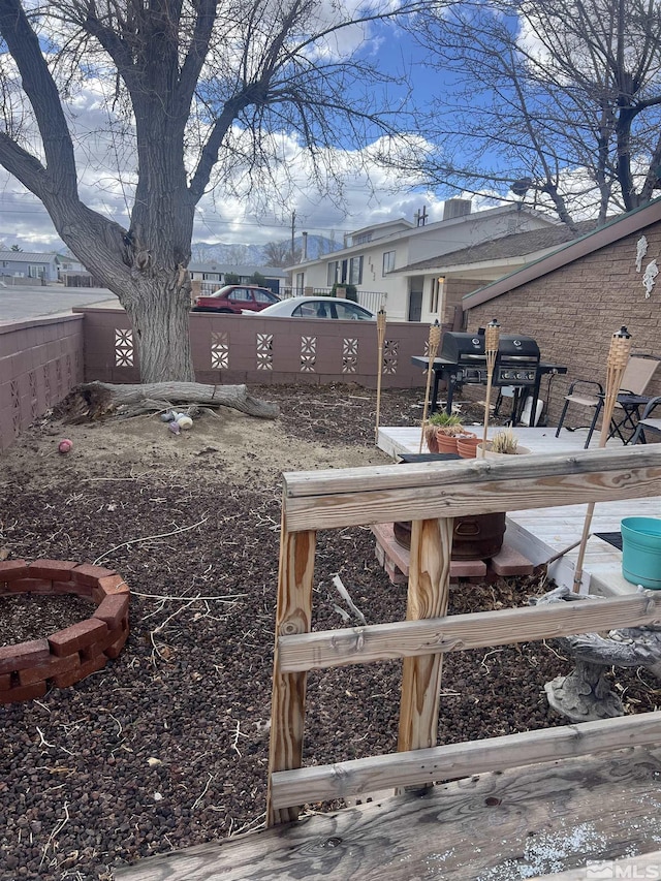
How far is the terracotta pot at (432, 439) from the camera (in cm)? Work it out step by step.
Opposite edges: (429, 425), (433, 453)
True size ≈ 24.7 cm
Size in the image = √((433 − 429)² + (453 − 425)²) = 28 px
Focal length ≈ 600 px
Distance from the camera = focal length × true size / size in the image = 600 × 24.7 / 28 = 529.3 cm
